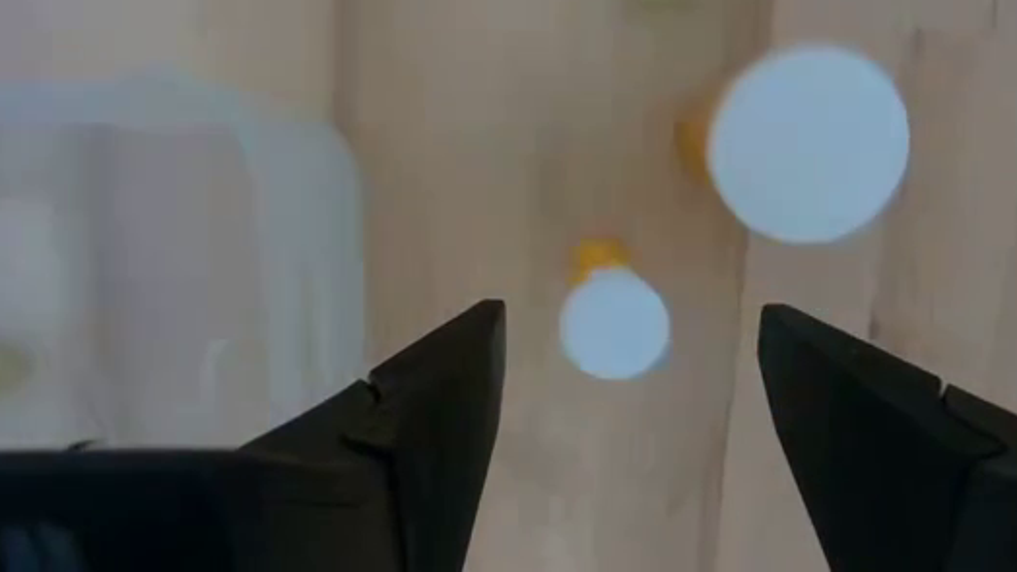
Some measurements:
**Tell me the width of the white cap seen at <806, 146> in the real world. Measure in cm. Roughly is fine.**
5 centimeters.

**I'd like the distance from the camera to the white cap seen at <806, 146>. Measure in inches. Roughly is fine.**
6 inches.

